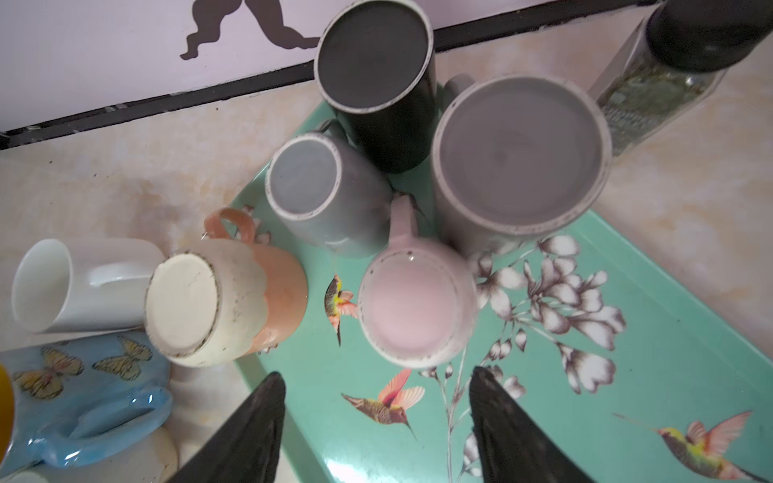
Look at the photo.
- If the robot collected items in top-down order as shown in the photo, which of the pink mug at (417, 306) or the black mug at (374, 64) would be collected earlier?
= the black mug
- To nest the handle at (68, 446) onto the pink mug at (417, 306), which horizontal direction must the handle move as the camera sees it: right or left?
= right
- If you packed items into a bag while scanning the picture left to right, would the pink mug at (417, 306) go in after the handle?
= yes
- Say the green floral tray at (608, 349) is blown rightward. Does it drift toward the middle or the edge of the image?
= the edge
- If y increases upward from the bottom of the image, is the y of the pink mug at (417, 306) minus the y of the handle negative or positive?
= positive
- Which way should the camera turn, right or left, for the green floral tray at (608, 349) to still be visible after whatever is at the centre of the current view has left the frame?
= right
